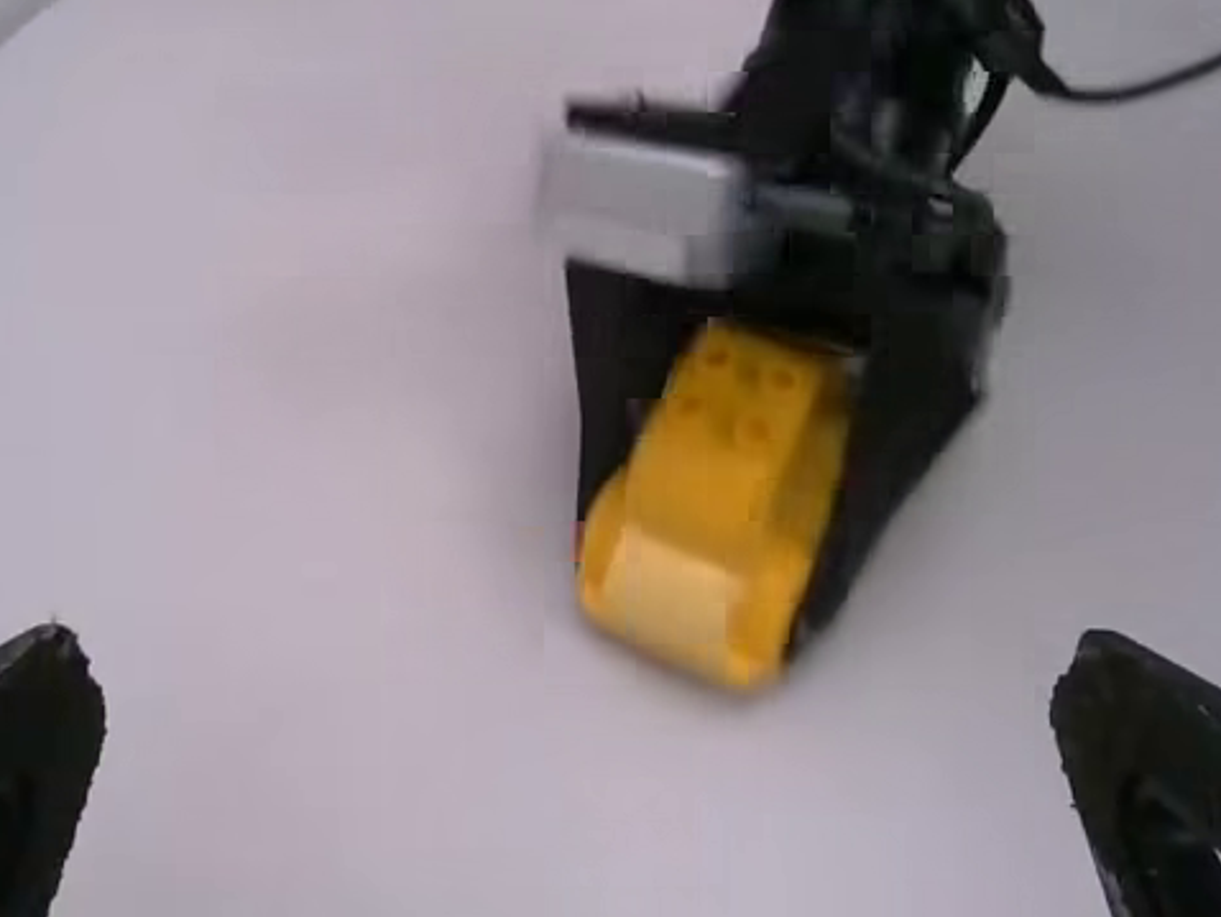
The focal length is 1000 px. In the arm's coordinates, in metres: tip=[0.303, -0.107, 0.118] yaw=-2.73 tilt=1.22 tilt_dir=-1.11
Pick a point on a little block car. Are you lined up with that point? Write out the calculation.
Little block car: pixel (739, 445)
Spot straight below the gripper: below the picture
Offset right in the picture ~ 0.027 m
Offset up in the picture ~ 0.102 m
Picture right, in the arm's axes = (cos(yaw), sin(yaw)) = (cos(-2.73), sin(-2.73)) = (-0.916, -0.400)
Picture up, in the arm's axes = (-sin(yaw), cos(yaw)) = (0.400, -0.916)
Move = offset right * picture right + offset up * picture up = 0.027 * (-0.916, -0.400) + 0.102 * (0.400, -0.916) = (0.016, -0.104) m
Target = tip + move = (0.303, -0.107) + (0.016, -0.104) = (0.319, -0.211) m
Length of the move = sqrt(0.016**2 + (-0.104)**2) = 0.105 m
Lined up (within 0.02 m)? 0.105 >= 0.02, so no
